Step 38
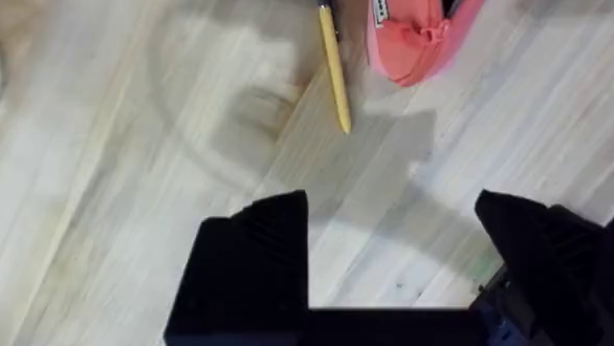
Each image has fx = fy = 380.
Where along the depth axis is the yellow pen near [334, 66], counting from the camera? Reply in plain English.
Depth: 34.5cm.

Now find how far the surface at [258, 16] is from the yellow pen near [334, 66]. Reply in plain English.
Best guess: 8.0cm.

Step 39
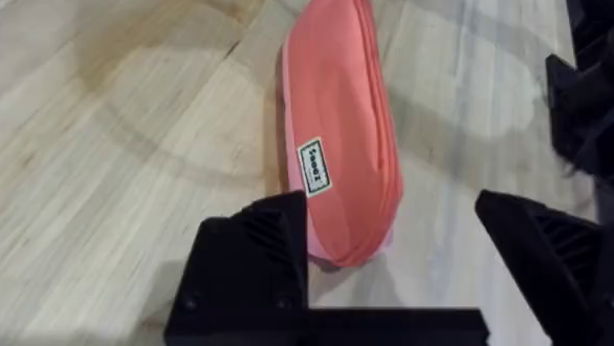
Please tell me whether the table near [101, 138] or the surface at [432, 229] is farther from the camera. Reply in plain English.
Farther: the surface at [432, 229]

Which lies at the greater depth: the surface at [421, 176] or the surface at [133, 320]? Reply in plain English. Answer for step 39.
Farther: the surface at [421, 176]

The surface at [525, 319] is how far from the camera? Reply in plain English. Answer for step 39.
The camera is 33.6cm from the surface at [525, 319].

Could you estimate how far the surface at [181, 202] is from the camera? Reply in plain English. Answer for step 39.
Looks like 25.1cm.

